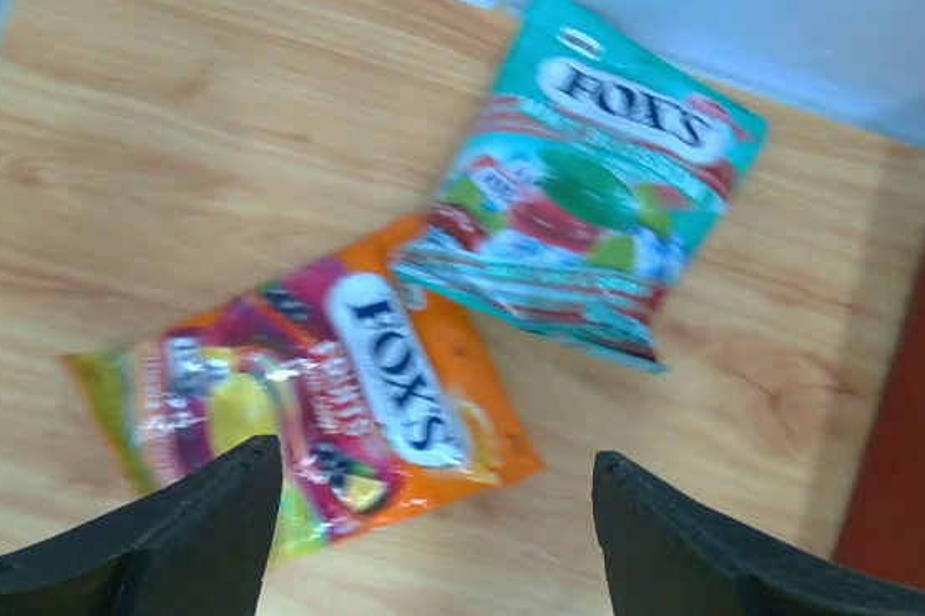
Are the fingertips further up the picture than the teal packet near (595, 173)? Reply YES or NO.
NO.
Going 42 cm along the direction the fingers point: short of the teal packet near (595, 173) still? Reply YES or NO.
NO.
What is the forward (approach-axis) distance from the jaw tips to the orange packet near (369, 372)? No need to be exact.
10 cm.
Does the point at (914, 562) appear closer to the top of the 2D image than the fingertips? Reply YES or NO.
NO.
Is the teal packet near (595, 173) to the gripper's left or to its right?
Right.
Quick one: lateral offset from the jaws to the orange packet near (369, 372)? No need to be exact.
Left 3 cm.
